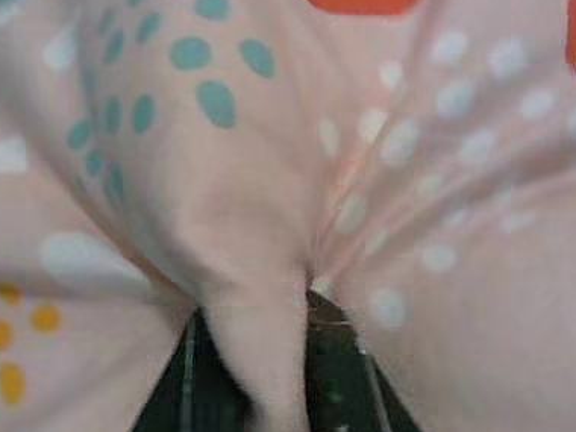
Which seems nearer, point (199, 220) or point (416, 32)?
point (199, 220)

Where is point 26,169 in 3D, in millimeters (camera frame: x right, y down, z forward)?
(-56, -10, 127)

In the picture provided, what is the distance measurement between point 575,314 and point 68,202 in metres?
0.090

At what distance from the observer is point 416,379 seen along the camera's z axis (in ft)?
0.320

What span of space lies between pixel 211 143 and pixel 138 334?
0.129 ft

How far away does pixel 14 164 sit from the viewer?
0.422 ft

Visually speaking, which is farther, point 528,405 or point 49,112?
point 49,112

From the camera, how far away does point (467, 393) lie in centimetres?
9.1

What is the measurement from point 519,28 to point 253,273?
0.076 m

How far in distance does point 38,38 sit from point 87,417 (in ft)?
0.279

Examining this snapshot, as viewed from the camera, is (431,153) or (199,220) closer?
(199,220)

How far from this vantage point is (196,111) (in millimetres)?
90

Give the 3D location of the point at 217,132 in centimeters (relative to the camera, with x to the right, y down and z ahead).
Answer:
(-1.0, -1.2, 8.9)

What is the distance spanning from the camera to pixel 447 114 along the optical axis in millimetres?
118

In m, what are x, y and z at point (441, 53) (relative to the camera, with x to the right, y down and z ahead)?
(0.029, -0.031, 0.124)

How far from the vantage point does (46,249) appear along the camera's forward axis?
0.118 metres

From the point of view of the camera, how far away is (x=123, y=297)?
11.1cm

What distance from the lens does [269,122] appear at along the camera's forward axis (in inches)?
3.84

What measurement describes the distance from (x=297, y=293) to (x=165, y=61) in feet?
0.142

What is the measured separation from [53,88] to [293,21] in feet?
0.168

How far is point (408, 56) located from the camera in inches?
4.97
